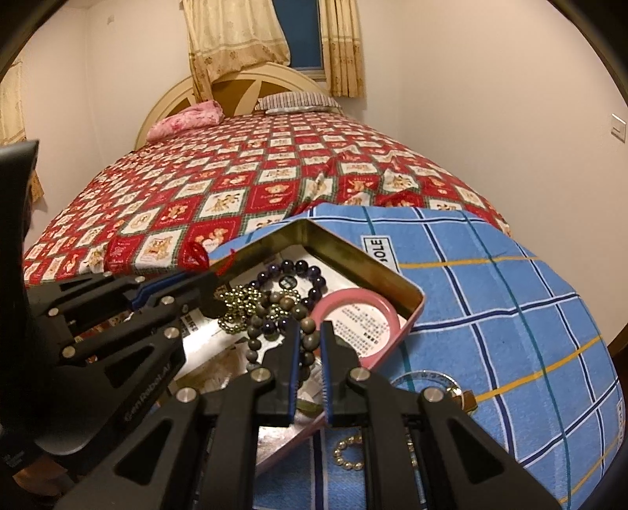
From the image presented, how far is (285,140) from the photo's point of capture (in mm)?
796

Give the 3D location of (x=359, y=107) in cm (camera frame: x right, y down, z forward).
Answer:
(49.9, -151.3, 185.7)

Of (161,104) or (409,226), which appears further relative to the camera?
(161,104)

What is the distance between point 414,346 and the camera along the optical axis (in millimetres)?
188

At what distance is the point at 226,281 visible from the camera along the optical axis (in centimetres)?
22.2

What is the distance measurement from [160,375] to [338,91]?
226.0 centimetres

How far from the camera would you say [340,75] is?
155.3 centimetres

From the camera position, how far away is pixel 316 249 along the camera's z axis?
0.860ft

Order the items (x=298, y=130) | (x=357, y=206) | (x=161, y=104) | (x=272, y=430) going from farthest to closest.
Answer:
(x=161, y=104) → (x=298, y=130) → (x=357, y=206) → (x=272, y=430)

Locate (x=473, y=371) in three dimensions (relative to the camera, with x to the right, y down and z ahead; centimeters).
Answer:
(14.5, 9.0, 15.8)

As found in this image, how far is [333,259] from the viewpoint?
0.823 feet

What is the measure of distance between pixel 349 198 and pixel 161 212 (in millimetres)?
361

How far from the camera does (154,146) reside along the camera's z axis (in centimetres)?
129.9

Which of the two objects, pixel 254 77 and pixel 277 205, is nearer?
pixel 277 205

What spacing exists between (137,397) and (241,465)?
0.050 meters

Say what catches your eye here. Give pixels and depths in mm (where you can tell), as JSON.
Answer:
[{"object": "gold bead bracelet", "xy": [347, 455]}, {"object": "clear ring", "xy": [428, 375]}, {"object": "open tin box", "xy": [353, 251], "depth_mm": 219}, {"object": "blue checked towel", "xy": [490, 294], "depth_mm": 210}, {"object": "dark purple bead bracelet", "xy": [298, 271]}, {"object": "small metallic bead bracelet", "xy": [239, 300]}]

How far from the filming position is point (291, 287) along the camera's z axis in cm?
23.7

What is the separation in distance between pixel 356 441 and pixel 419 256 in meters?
0.212
